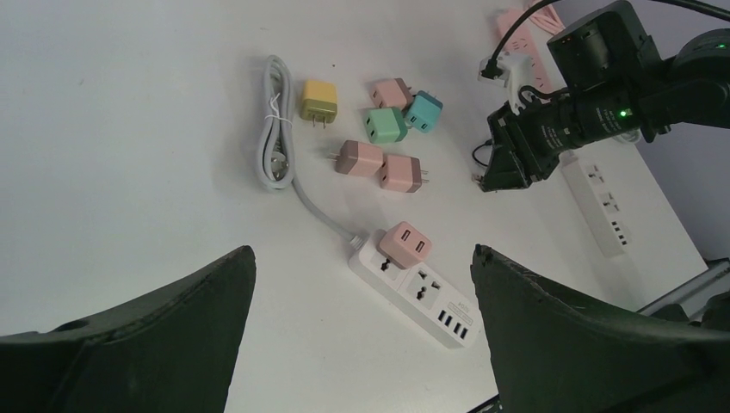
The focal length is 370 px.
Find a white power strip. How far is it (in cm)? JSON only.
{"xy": [414, 287], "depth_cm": 39.4}
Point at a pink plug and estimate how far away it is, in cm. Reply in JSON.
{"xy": [404, 245], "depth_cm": 35.5}
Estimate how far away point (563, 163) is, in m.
0.605
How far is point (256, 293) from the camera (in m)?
0.362
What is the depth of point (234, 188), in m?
0.392
